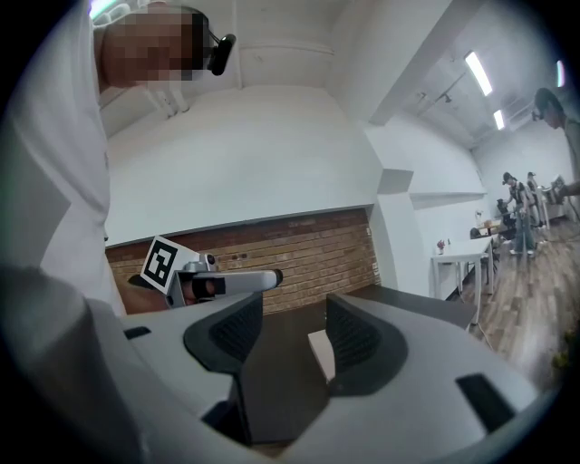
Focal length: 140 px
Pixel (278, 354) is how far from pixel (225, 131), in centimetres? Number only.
154.9
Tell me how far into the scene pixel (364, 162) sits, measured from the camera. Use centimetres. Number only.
101.2
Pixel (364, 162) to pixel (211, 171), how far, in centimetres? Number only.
121.0
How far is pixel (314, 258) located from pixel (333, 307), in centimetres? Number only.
94.8
